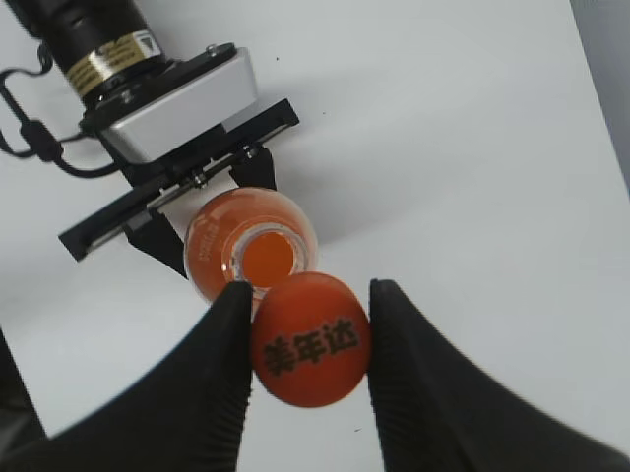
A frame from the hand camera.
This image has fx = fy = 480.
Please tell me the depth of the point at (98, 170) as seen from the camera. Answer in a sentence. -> The point at (98, 170) has a depth from the camera of 27.8 cm.
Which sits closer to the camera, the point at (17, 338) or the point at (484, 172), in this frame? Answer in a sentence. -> Comparing the point at (17, 338) and the point at (484, 172), the smaller distance from the camera belongs to the point at (17, 338).
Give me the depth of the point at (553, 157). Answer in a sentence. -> Measured from the camera, the point at (553, 157) is 45.7 cm away.
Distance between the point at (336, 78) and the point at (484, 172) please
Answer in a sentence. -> A straight line from the point at (336, 78) to the point at (484, 172) would be 16.0 cm long.
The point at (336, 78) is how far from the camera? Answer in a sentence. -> The picture puts the point at (336, 78) at a depth of 41.3 cm.
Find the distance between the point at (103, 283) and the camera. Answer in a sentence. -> The point at (103, 283) is at a depth of 37.2 cm.
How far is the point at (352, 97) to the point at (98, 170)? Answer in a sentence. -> The straight-line distance between the point at (352, 97) and the point at (98, 170) is 22.1 cm.
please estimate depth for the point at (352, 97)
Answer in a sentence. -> From where the picture was taken, the point at (352, 97) is about 41.6 cm away.
